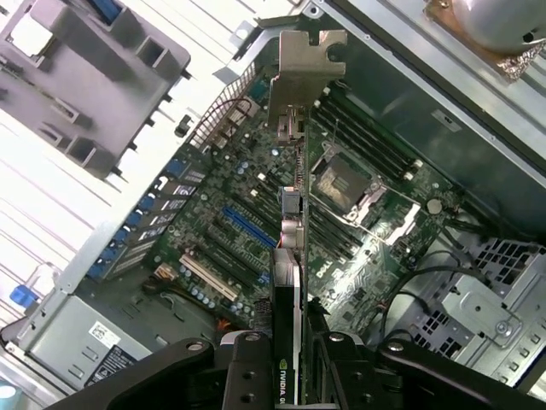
Which is at a greater distance from the camera, the surface at column 438, row 190 or the surface at column 202, row 386? Answer in a sentence. Answer: The surface at column 438, row 190 is the more distant one.
farther from camera: the surface at column 406, row 56 than the surface at column 262, row 59? Answer: nope
Quick one: depth of the surface at column 446, row 15? Tell me briefly. Answer: Roughly 44.5 cm from the viewpoint.
Range to the surface at column 148, row 231? Tell me briefly. Answer: About 36.1 cm from the camera.
the depth at the surface at column 508, row 186? Tell me briefly. Answer: Close to 34.1 cm.
